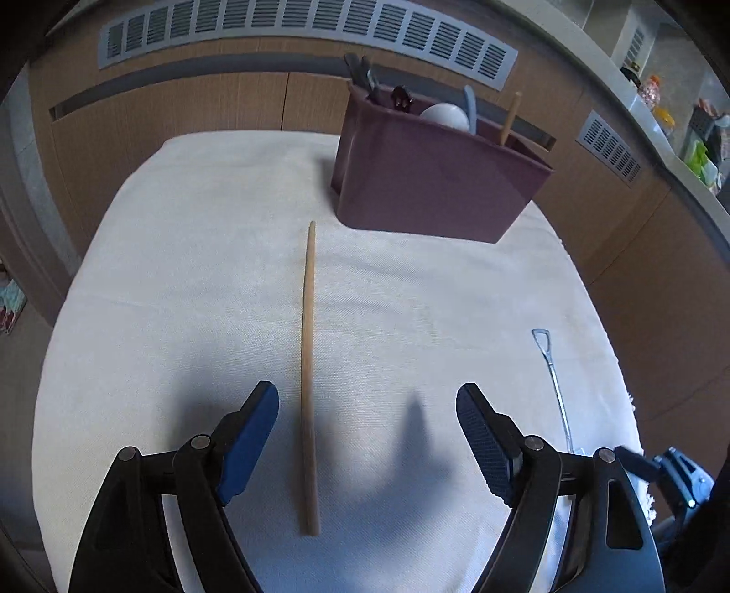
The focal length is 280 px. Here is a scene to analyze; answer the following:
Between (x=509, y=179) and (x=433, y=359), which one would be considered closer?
(x=433, y=359)

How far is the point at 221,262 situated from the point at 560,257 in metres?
0.366

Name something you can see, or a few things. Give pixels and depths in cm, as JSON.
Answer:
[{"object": "wooden chopstick", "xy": [309, 366], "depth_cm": 15.0}]

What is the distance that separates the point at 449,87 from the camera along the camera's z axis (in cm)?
28.6

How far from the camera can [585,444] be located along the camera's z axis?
6.20 inches

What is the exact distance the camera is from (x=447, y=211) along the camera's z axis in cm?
22.0

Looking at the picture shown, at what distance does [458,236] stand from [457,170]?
0.077 m

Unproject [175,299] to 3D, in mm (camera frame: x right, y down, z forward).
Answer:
(-122, -6, 150)

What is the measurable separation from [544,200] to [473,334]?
0.456 metres

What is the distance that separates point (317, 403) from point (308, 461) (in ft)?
0.104

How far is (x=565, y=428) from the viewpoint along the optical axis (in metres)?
0.164

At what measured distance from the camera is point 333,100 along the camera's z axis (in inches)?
11.45

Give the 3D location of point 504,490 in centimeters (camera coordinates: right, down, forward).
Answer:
(4.1, 5.4, 6.4)

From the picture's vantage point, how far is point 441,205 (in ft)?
0.702

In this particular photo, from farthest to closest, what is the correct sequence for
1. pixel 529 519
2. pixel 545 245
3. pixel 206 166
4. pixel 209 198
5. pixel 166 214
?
pixel 545 245 > pixel 206 166 > pixel 209 198 > pixel 166 214 > pixel 529 519

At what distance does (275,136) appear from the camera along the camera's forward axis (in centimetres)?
29.5

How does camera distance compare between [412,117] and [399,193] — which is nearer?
[412,117]

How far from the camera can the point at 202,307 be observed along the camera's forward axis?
0.152 meters
